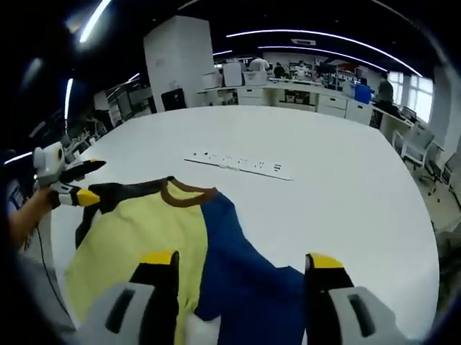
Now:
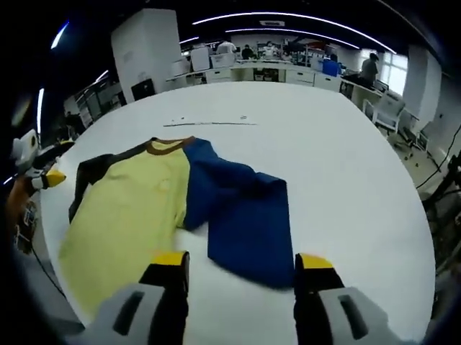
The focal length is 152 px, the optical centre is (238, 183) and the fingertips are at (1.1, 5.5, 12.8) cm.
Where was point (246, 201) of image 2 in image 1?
[265, 301]
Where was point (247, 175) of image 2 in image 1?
[266, 273]
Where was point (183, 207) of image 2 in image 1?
[196, 294]
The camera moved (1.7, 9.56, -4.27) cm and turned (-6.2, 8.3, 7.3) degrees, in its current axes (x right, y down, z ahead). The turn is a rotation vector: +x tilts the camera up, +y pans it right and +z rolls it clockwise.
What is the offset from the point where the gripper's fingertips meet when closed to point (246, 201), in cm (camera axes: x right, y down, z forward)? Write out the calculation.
In image 1: (265, 301)
Lens distortion: too large to triangulate
Depth ~ 20.0 cm
Right of the camera = (x - centre x) * depth / focal length = (246 - 238) * 20.0 / 152 = 1.1 cm
Down from the camera = (y - centre y) * depth / focal length = (201 - 183) * 20.0 / 152 = 2.4 cm
Offset = (right, down, depth) - fingertips = (1.1, 2.4, 20.0) - (1.1, 5.5, 12.8) = (0.0, -3.1, 7.2) cm
Between the fingers? no
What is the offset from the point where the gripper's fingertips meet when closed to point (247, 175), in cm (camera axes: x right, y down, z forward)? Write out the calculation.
In image 1: (266, 273)
Lens distortion: too large to triangulate
Depth ~ 19.4 cm
Right of the camera = (x - centre x) * depth / focal length = (247 - 238) * 19.4 / 152 = 1.1 cm
Down from the camera = (y - centre y) * depth / focal length = (175 - 183) * 19.4 / 152 = -1.0 cm
Offset = (right, down, depth) - fingertips = (1.1, -1.0, 19.4) - (1.1, 5.5, 12.8) = (0.0, -6.5, 6.6) cm
Between the fingers? no
